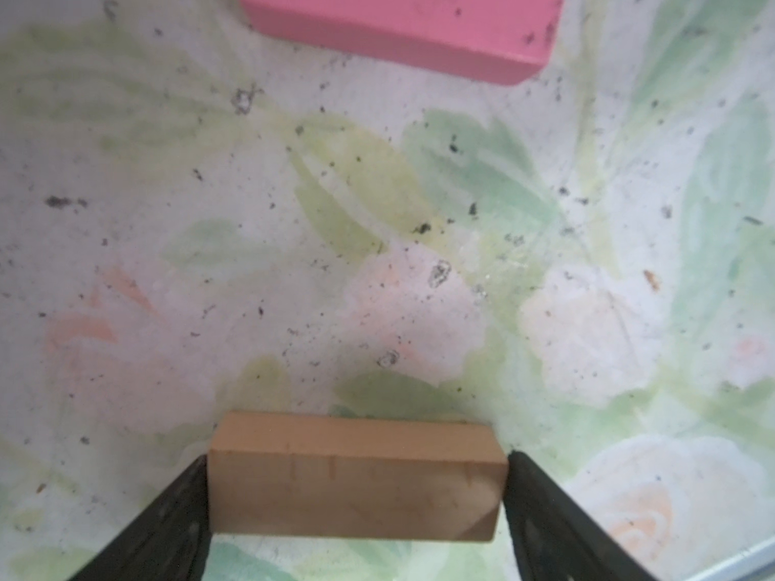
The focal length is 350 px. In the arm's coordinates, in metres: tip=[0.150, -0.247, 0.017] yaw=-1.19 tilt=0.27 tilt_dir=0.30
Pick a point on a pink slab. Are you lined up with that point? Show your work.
Pink slab: pixel (401, 31)
Going straight down, the gripper lands at: (361, 479)
Offset right in the picture ≈ 0.007 m
Offset up in the picture ≈ 0.098 m
Picture right, in the arm's axes = (cos(yaw), sin(yaw)) = (cos(-1.19), sin(-1.19)) = (0.372, -0.928)
Picture up, in the arm's axes = (-sin(yaw), cos(yaw)) = (0.928, 0.372)
Move = offset right × picture right + offset up × picture up = 0.007 × (0.372, -0.928) + 0.098 × (0.928, 0.372) = (0.094, 0.030) m
New position = tip + move = (0.150, -0.247) + (0.094, 0.030) = (0.244, -0.217) m
Distance to move = √(0.094² + 0.030²) = 0.099 m
Lined up (within 0.02 m)? 0.099 ≥ 0.02, so no
